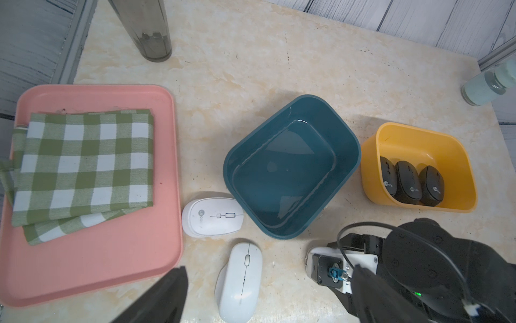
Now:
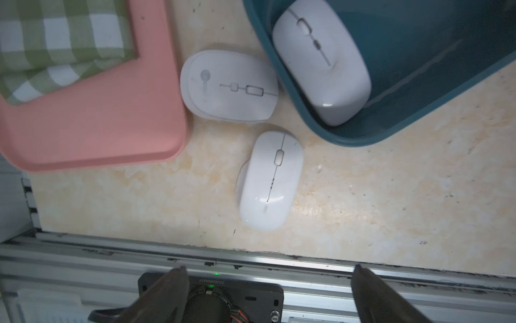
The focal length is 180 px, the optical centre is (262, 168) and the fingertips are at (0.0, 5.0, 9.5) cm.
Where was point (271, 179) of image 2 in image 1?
[243, 277]
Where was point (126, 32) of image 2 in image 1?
[150, 192]
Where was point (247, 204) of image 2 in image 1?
[226, 302]
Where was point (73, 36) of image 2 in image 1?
[113, 197]
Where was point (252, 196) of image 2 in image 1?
[229, 294]
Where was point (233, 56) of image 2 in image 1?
[218, 199]
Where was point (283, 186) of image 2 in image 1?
[251, 281]
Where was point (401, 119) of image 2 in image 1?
[310, 216]
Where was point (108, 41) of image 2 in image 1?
[138, 198]
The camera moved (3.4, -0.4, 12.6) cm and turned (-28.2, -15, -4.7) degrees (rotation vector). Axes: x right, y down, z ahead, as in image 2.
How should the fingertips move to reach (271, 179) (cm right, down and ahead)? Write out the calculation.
Same point in image 1: (243, 277)
Lens distortion: small, but non-square pixels can throw off triangulation
Depth by eye ≈ 18.6 cm
Right of the camera = (x - centre x) * depth / focal length = (271 - 262) * 18.6 / 180 = 0.9 cm
Down from the camera = (y - centre y) * depth / focal length = (179 - 168) * 18.6 / 180 = 1.1 cm
Offset = (right, down, depth) - fingertips = (0.9, 1.1, 18.6) - (0.0, 5.0, 9.5) = (0.9, -3.9, 9.1) cm
Would closing now pinch that exact spot? no
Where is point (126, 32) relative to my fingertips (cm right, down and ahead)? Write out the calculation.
Same point in image 1: (150, 192)
Lens distortion: small
With the camera's turn undone = (150, 192) rotated by (28.2, 15, 4.7) degrees = (205, 95)
Parallax in x = 205 - 126 = 79 px
Pixels from centre = 205 - 262 = -57 px
Depth = (focal length * move right - pixels from centre * move ahead) / parallax = (180 * 3.4 - (-57) * 12.6) / 79 = (612 - (-718.2)) / 79 = 1330.2 / 79 = 16.8 cm
Right of the camera ≈ -12.7 cm
Down from the camera ≈ -11.9 cm
Offset = (right, down, depth) - fingertips = (-12.7, -11.9, 16.8) - (0.0, 5.0, 9.5) = (-12.7, -16.9, 7.3) cm
Would closing now pinch that exact spot? no
